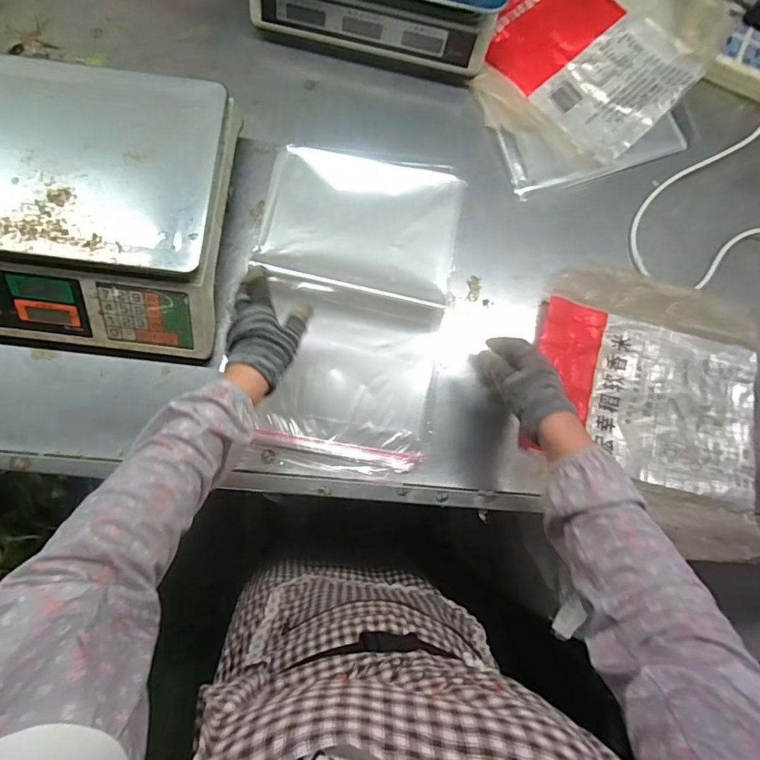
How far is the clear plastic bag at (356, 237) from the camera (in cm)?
60.5
